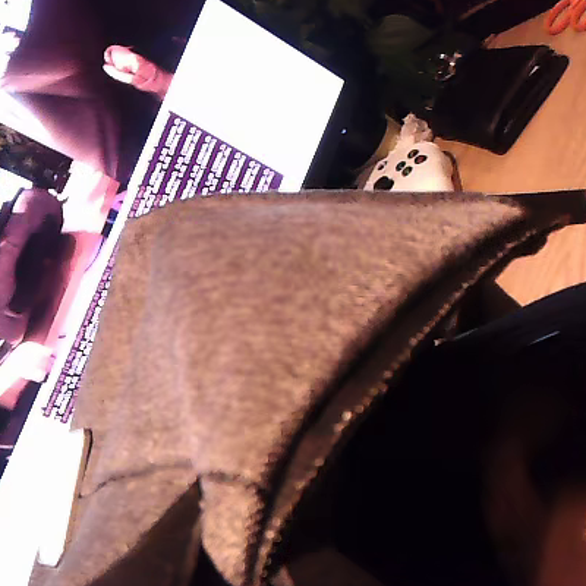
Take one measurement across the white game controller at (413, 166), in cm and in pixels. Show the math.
True size ≈ 7.1 cm
Edge pixels: (375, 166), (451, 166)
Size in the image = 451 − 375 = 76 px
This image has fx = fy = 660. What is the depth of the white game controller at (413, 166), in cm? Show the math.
Distance from the camera = focal length × true size ÷ size in the image = 660 × 7.1 ÷ 76 = 61.7 cm
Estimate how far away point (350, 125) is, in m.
0.634
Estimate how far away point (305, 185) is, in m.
0.594
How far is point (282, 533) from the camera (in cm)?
9.9
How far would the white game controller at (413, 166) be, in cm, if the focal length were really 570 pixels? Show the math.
Distance from the camera = focal length × true size ÷ size in the image = 570 × 7.1 ÷ 76 = 53.2 cm
